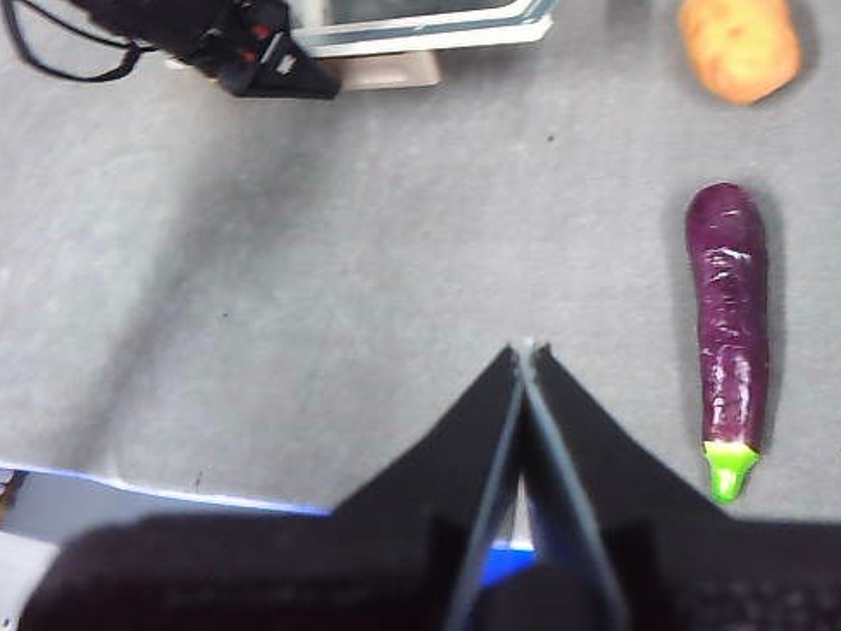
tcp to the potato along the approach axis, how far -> 349 mm
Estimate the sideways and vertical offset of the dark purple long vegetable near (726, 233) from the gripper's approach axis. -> 105 mm to the right; 87 mm down
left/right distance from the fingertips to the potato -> 119 mm to the right
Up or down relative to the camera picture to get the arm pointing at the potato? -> Up
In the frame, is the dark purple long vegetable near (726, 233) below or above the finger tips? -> Above
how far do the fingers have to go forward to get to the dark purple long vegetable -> 268 mm
